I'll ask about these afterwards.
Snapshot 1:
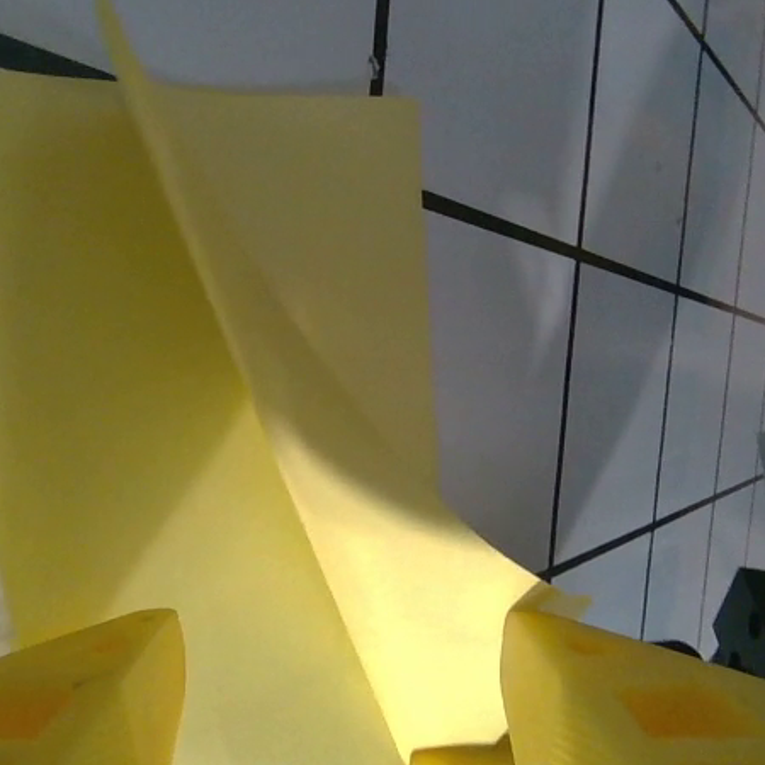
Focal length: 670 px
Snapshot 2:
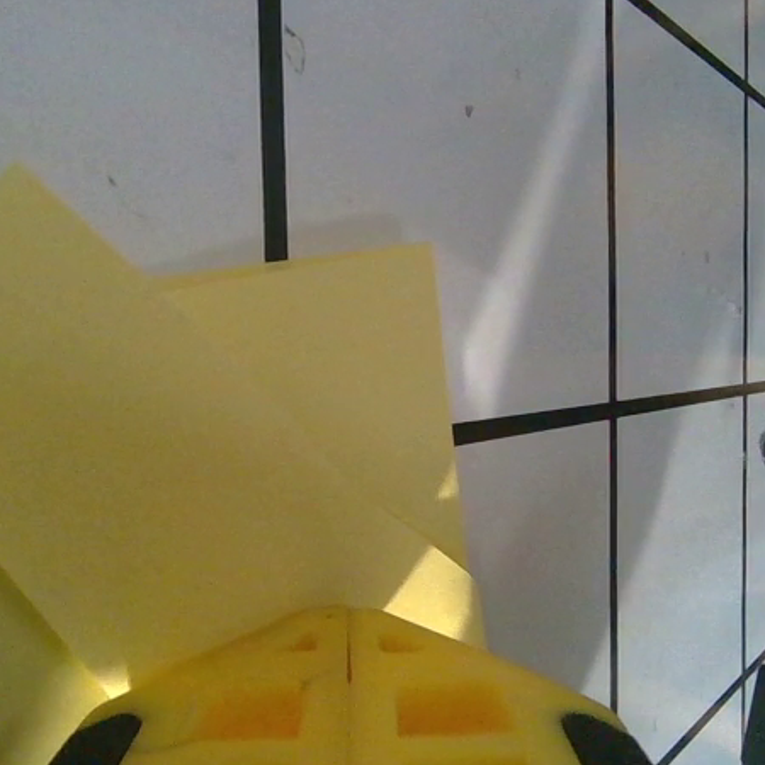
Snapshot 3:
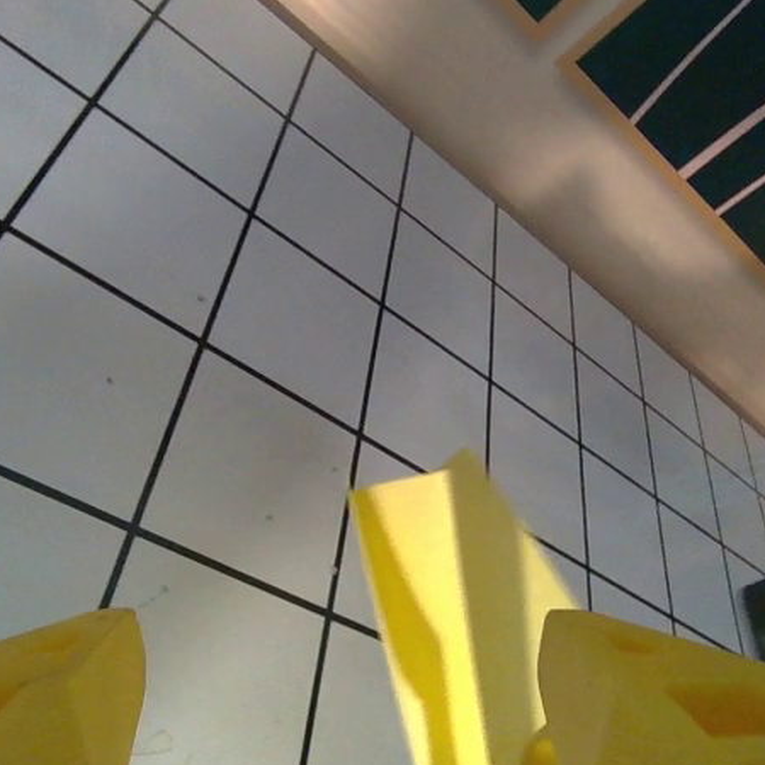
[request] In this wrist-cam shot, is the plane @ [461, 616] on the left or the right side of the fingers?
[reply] right
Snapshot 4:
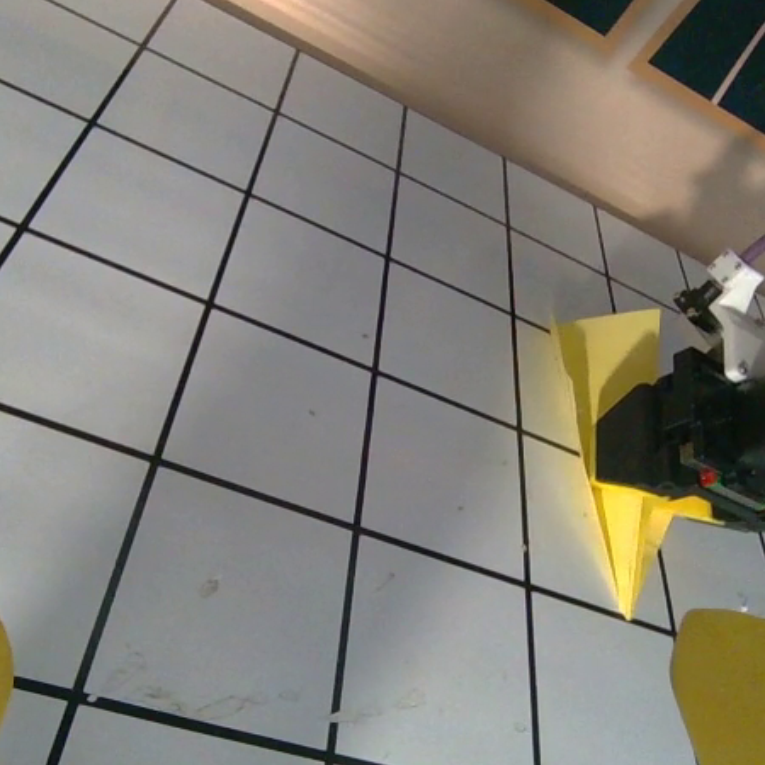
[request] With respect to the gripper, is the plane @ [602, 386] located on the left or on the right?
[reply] right
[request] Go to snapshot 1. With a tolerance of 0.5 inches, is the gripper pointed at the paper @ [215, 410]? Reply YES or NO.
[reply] NO
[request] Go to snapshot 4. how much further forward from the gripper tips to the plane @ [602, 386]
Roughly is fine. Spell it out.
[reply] thirteen inches
